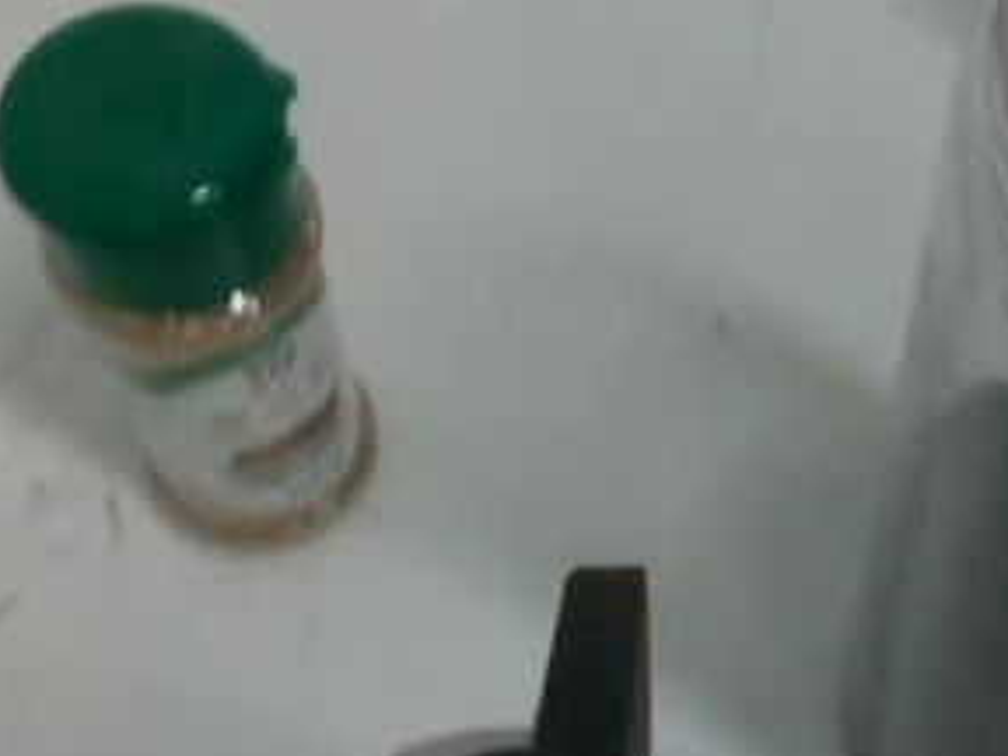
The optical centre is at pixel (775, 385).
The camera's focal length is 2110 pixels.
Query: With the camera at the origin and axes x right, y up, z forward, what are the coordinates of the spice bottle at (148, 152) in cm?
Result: (-8.0, 3.0, 27.1)
